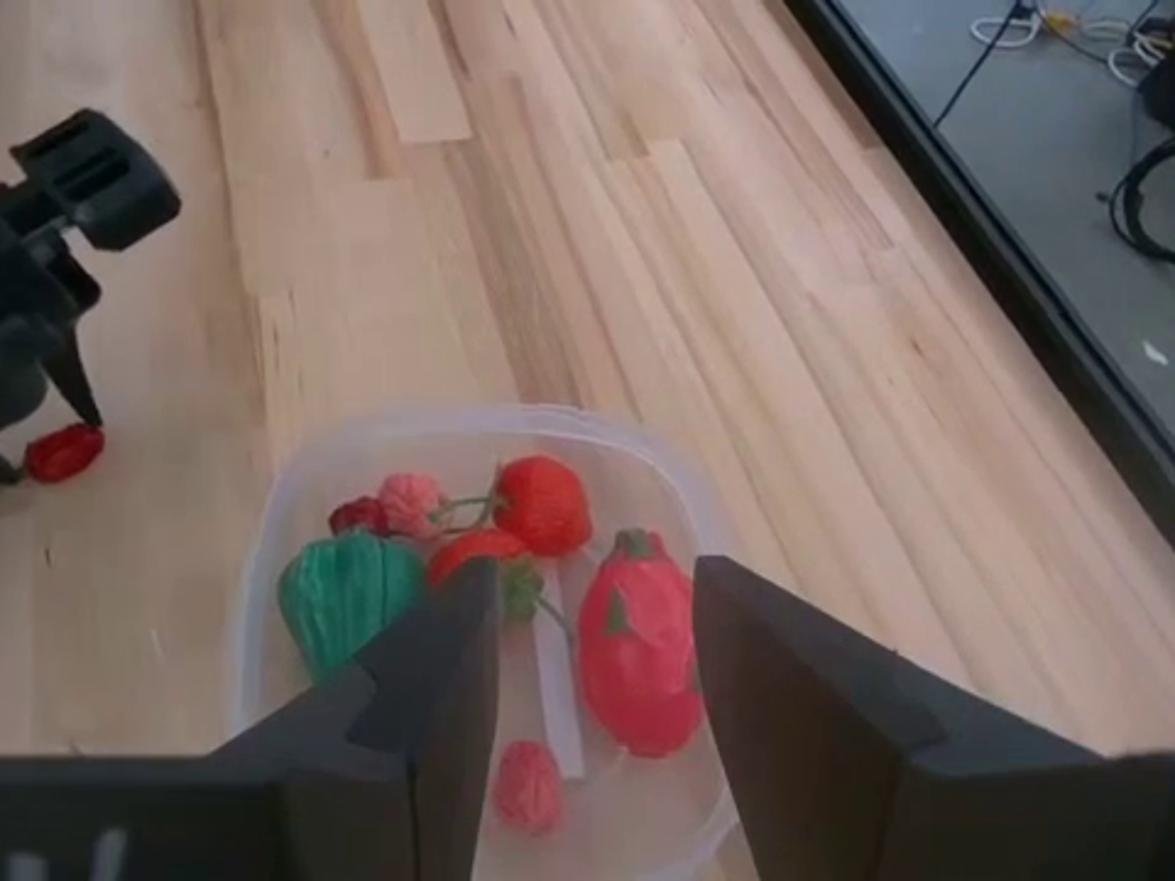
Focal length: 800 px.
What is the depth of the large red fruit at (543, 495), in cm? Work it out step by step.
Real size ≈ 3.7 cm
Endpoints: (543, 456), (543, 554)
Apparent size = 554 - 456 = 98 px
Depth = focal length × real size / apparent size = 800 × 3.7 / 98 = 30.2 cm
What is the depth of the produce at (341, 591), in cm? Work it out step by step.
Real size ≈ 4.5 cm
Endpoints: (294, 632), (398, 543)
Apparent size = √((398 - 294)² + (632 - 543)²) = 137 px
Depth = focal length × real size / apparent size = 800 × 4.5 / 137 = 26.3 cm
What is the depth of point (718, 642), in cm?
9.4
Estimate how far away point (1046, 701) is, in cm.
32.3
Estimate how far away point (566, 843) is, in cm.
27.2
